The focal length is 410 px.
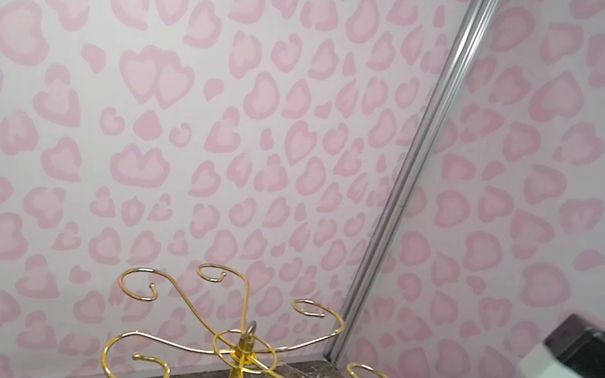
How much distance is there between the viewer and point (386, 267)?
1.050 m

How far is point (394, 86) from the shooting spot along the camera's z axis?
3.056ft

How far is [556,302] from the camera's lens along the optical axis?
2.746 feet

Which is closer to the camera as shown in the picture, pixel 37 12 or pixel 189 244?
pixel 37 12

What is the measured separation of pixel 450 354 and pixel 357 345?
0.706 feet

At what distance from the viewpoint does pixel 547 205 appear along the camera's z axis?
2.853 feet

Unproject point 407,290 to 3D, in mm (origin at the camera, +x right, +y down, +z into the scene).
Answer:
(216, 216, 1009)

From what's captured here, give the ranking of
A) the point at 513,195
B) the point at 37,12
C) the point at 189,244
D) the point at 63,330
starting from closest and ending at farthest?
1. the point at 37,12
2. the point at 63,330
3. the point at 189,244
4. the point at 513,195

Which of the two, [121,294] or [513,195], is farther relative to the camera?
[513,195]

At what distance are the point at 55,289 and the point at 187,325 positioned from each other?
0.280m

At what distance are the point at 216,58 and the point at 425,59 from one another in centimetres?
45.5

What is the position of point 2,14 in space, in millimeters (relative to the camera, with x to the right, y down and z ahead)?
(-365, -207, 459)

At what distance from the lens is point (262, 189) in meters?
0.805

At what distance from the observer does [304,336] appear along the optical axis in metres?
1.023

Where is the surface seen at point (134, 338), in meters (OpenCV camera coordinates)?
(-0.311, 0.263, 0.710)

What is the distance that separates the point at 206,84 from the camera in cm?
67.1

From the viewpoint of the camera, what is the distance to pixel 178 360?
0.791 meters

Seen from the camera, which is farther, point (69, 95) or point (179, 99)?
point (179, 99)

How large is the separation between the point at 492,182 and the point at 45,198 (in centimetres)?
80.7

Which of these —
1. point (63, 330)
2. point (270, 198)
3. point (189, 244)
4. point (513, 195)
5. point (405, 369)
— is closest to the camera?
point (63, 330)

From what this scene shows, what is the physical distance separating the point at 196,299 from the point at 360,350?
47.3 cm

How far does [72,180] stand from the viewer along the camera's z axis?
56.2cm

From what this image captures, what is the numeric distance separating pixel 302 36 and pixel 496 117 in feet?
1.349
